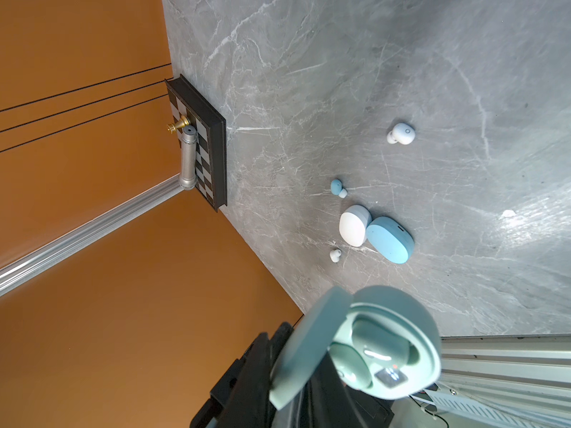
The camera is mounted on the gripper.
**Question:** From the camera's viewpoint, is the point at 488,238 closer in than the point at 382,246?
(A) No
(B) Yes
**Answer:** (B)

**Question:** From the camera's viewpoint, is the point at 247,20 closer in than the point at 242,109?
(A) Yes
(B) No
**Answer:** (A)

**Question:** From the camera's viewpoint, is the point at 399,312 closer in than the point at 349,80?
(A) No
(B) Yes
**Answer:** (B)

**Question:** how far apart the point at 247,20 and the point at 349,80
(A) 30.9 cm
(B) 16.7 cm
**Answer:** (B)

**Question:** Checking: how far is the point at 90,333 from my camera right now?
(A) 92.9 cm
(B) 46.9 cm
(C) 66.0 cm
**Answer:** (C)

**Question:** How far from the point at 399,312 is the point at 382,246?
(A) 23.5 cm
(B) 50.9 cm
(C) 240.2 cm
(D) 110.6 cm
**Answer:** (A)

